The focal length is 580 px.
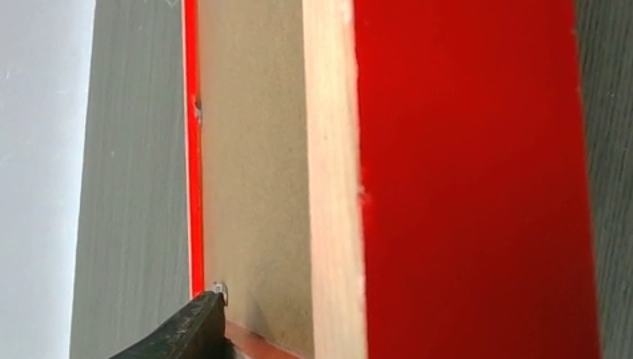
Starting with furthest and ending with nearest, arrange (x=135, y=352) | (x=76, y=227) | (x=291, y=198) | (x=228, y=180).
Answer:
(x=76, y=227)
(x=228, y=180)
(x=291, y=198)
(x=135, y=352)

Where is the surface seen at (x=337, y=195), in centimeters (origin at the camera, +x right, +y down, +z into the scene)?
(0.2, 0.2, 6.1)

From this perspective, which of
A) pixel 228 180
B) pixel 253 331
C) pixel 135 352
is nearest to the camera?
pixel 135 352

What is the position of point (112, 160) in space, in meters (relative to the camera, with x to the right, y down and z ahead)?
(-0.179, -0.016, 0.509)

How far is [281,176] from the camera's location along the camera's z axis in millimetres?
140

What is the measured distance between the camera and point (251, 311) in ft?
0.519

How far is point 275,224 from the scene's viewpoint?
0.470ft

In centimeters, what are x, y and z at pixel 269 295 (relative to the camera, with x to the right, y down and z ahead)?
(-1.2, 2.9, 14.1)

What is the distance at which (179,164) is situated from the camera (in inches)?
16.56

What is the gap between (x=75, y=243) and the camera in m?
0.584

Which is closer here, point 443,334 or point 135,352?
point 443,334

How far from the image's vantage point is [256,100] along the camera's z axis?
172 millimetres

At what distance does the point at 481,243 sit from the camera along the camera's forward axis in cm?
5.5

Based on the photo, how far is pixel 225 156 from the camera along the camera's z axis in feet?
0.692

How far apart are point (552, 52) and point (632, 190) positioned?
0.504ft

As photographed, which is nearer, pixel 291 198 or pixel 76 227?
pixel 291 198

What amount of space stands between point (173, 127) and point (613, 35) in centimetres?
30.9

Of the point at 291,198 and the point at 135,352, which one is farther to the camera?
the point at 291,198

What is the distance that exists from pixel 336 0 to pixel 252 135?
114 millimetres

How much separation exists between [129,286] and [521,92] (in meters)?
0.459

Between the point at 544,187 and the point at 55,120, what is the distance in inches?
23.41

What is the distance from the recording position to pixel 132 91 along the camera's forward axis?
1.603ft

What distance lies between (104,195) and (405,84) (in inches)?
19.83
